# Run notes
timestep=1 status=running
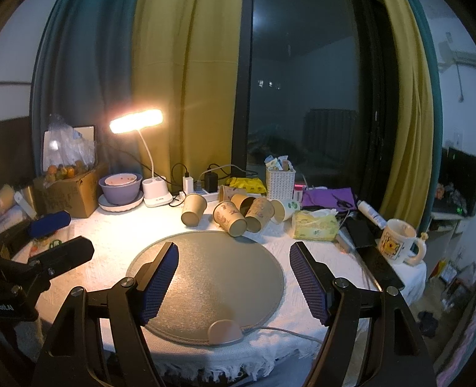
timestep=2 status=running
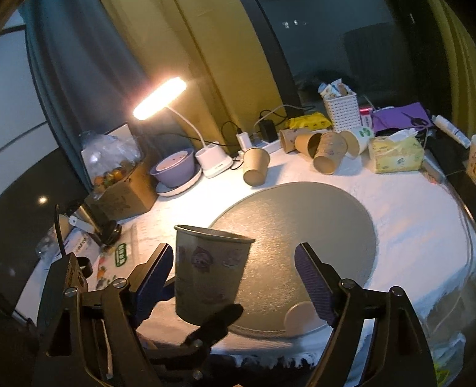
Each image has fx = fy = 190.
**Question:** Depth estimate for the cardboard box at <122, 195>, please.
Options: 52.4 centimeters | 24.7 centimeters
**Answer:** 52.4 centimeters

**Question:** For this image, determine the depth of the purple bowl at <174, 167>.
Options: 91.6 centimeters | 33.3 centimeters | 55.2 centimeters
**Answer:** 55.2 centimeters

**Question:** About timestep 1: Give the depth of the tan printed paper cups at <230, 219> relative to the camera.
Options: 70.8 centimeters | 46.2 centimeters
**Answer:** 46.2 centimeters

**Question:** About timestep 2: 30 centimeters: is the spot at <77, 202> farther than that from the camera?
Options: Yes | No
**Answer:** Yes

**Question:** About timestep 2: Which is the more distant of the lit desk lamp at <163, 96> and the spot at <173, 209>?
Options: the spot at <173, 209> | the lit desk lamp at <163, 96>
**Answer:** the spot at <173, 209>

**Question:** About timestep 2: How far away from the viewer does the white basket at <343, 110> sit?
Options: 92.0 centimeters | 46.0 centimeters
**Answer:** 46.0 centimeters

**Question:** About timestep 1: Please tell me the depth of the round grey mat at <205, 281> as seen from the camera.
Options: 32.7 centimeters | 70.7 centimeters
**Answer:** 32.7 centimeters

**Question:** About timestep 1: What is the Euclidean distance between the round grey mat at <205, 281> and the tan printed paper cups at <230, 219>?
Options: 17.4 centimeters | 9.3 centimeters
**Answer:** 17.4 centimeters

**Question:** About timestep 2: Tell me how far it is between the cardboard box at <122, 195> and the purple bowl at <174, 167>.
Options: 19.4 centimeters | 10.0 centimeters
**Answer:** 19.4 centimeters

